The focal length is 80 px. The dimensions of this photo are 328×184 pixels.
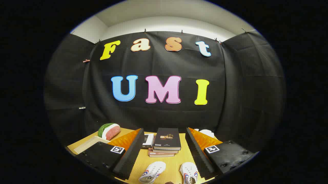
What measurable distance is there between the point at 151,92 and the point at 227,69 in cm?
109.1

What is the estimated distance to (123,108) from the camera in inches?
34.69

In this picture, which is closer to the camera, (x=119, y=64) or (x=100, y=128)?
(x=100, y=128)

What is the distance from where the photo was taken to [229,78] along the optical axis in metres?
0.888

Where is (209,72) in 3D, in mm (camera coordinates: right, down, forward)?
(535, -323, 912)

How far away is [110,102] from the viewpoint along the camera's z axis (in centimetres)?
86.9

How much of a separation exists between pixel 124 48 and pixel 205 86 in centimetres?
117.8

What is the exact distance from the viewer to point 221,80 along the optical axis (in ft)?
3.041

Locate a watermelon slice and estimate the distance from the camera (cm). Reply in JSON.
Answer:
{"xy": [109, 130], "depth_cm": 53.2}

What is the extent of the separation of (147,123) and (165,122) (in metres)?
0.201

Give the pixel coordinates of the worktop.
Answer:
(174, 159)

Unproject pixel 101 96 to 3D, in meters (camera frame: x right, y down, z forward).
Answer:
(-0.818, 0.020, 0.837)

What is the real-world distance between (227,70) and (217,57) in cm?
26.0

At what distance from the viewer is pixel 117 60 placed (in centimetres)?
84.6

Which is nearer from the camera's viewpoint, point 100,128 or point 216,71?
point 100,128

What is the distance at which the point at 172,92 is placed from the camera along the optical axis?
885 millimetres

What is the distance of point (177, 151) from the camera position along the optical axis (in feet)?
1.337

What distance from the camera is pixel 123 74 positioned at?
0.861 meters
